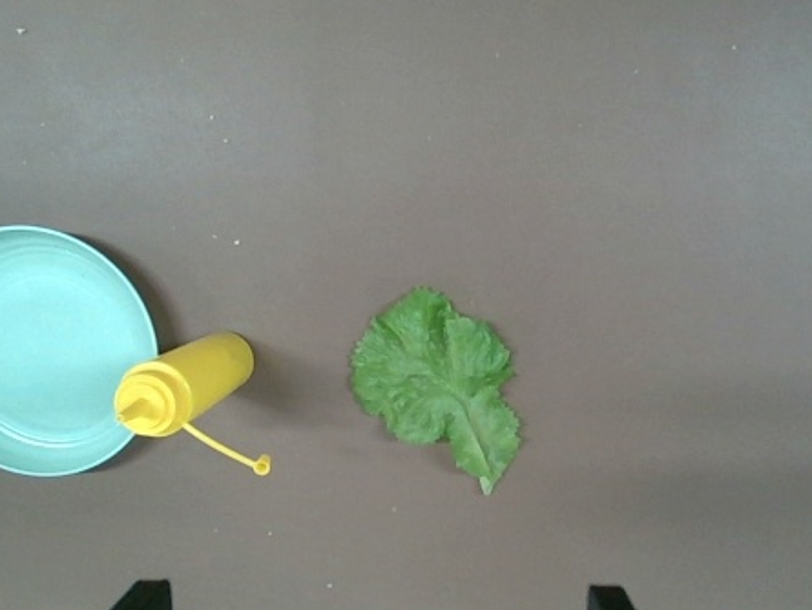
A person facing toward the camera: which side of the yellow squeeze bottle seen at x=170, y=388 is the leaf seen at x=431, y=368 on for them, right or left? left
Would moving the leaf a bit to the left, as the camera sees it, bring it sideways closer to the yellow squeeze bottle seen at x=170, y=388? yes
